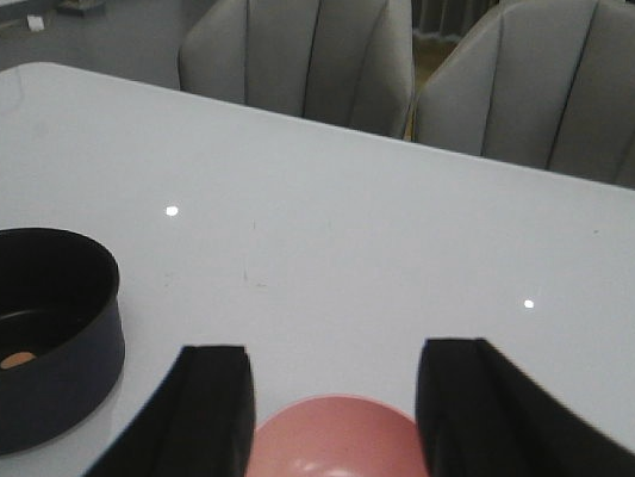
- Quick one: how much further out is the point at (347, 241) than the point at (521, 333), in centimetres? Return JSON.
- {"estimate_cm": 11.1}
- Let me know the depth of the point at (285, 341). Report lengths in centimetres. Return JSON.
- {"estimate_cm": 52.2}
- I need to know: is the point at (300, 432) nearer the camera than the point at (444, 162) is? Return JSON.
- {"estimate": true}
- Looking at this photo, what's the depth of the point at (592, 370), in centimetres? Return JSON.
- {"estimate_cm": 51.0}
- What distance separates the point at (510, 276) from the camera, in centimetres? Return JSON.
- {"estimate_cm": 61.5}
